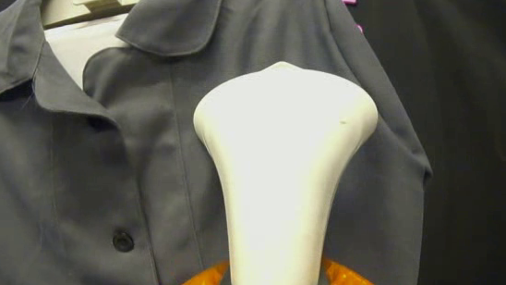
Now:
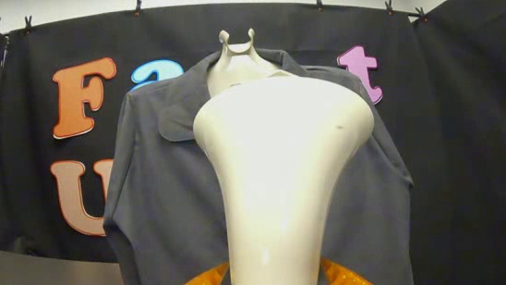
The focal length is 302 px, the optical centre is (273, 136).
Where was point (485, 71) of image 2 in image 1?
[487, 15]
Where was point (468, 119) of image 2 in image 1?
[467, 70]
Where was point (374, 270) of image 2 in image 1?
out of view
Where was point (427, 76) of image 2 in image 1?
[416, 17]
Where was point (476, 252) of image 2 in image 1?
[475, 229]
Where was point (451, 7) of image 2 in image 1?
out of view
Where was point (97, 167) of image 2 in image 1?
hidden
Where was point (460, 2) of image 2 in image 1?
out of view
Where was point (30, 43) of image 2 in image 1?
out of view
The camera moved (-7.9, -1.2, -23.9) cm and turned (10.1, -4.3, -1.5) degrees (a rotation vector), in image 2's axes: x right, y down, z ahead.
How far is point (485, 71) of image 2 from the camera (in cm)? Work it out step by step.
Match in image 1: (487, 15)
Lens distortion: too large to triangulate
Depth by eye ≈ 104.1 cm
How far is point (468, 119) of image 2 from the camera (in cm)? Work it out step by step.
Match in image 1: (467, 70)
Lens distortion: too large to triangulate
Depth by eye ≈ 111.8 cm
